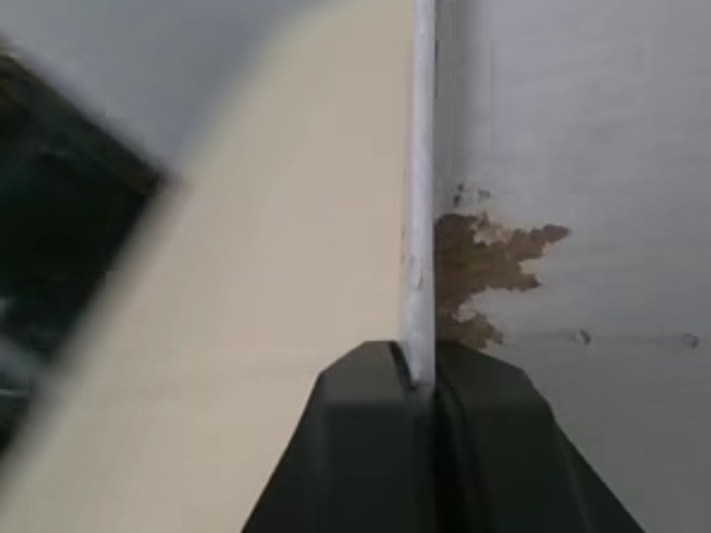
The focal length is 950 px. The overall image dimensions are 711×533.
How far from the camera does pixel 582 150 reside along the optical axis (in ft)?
0.351

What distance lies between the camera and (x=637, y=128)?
4.33 inches

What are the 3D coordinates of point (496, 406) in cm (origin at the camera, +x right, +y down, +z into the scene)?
(1.1, 1.1, 7.6)

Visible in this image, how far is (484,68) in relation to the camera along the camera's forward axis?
10.6 centimetres

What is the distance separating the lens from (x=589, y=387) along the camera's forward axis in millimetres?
101

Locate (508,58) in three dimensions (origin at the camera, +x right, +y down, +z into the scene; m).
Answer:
(0.017, -0.023, 0.107)

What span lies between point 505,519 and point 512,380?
0.017 metres

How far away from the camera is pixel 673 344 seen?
105mm

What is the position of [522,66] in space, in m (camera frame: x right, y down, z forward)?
(0.018, -0.022, 0.107)

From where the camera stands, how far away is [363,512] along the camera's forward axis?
6.6 centimetres

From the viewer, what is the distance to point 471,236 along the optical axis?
101mm

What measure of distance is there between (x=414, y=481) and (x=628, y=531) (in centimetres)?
1.5

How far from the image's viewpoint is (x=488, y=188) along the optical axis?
0.102 m

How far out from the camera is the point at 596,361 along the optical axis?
0.102 m
